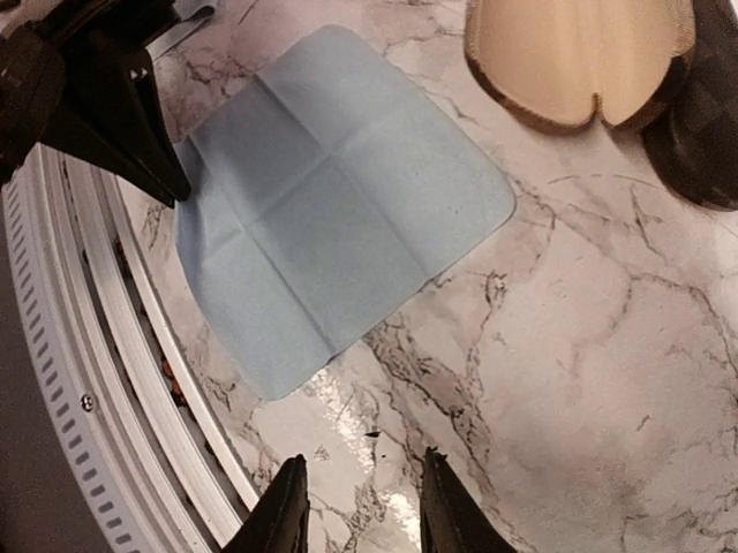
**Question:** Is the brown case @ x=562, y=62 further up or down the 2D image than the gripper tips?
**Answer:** up

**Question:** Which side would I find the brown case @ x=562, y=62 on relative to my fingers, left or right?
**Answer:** right

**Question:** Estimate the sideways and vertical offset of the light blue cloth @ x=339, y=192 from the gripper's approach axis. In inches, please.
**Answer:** left 0.4, then up 1.8

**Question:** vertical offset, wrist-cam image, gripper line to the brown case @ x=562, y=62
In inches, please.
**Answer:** up 4.3

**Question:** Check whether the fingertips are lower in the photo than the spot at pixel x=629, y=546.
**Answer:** no

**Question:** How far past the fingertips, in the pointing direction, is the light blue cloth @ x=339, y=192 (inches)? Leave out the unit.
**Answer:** 3.9

